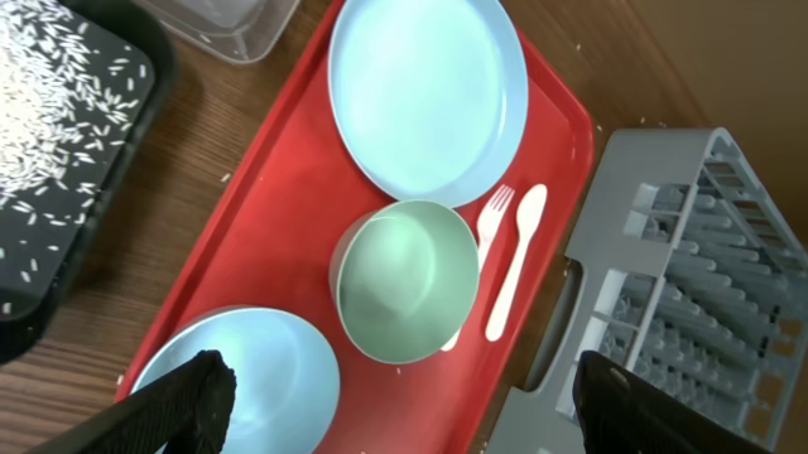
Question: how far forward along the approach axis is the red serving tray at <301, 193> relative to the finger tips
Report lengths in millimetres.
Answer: 200 millimetres

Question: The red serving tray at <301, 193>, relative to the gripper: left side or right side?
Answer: Left

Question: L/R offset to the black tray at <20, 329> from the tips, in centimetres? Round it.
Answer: 20 centimetres to the left

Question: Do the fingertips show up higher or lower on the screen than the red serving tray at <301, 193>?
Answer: Lower

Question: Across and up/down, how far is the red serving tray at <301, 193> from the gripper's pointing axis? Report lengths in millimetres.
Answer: 73 millimetres to the left, then 33 millimetres down

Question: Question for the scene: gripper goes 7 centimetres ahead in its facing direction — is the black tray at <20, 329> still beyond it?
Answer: Yes

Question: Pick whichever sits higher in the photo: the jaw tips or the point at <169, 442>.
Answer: The jaw tips

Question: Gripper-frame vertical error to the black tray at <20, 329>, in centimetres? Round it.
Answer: 7 centimetres down

